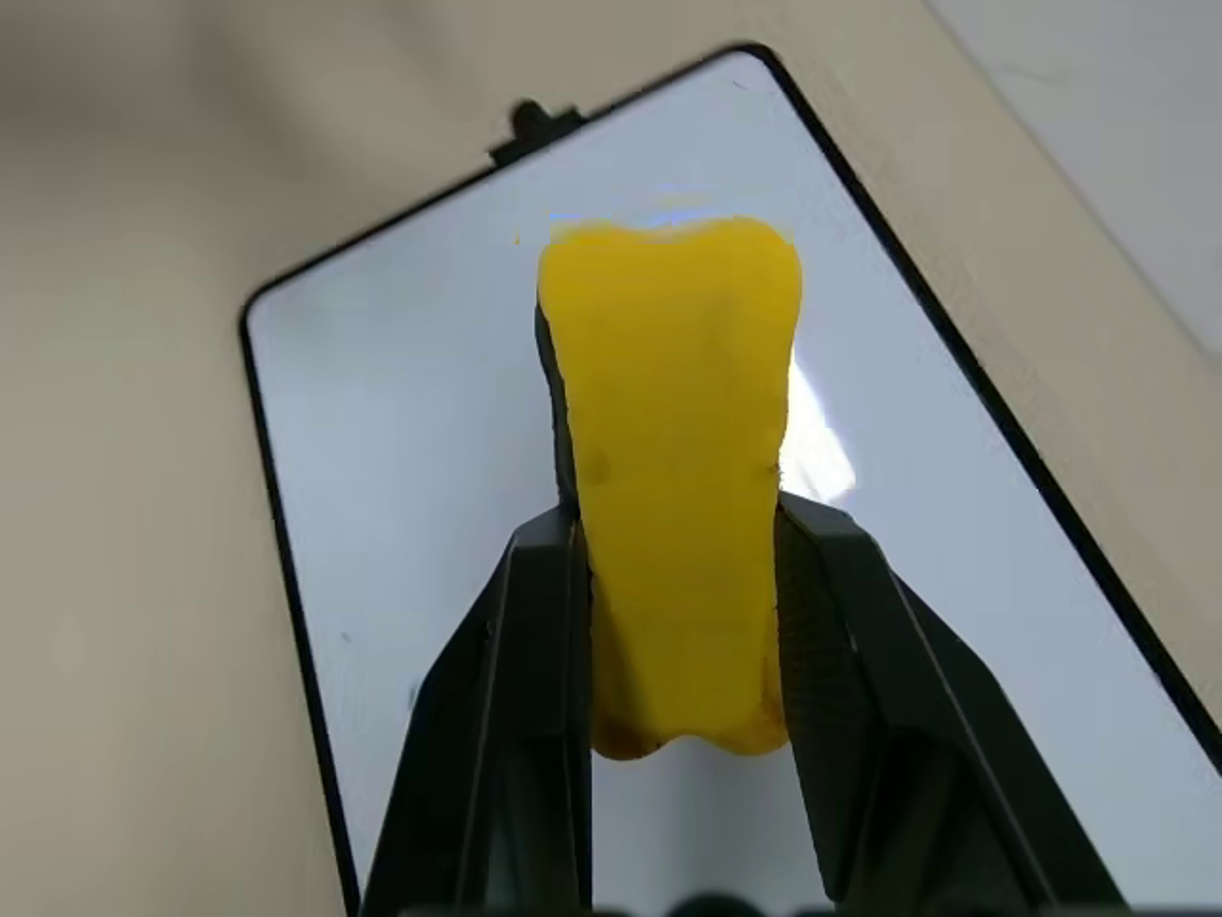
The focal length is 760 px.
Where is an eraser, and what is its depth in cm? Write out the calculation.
Pixel: (669, 461)
Endpoints: (667, 226), (681, 735)
Size in the image = √((681 - 667)² + (735 - 226)²) = 509 px
True size ≈ 6.0 cm
Depth = focal length × true size / size in the image = 760 × 6.0 / 509 = 9.0 cm
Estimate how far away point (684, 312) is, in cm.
8.9
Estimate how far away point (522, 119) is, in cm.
21.4
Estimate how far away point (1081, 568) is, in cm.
15.9
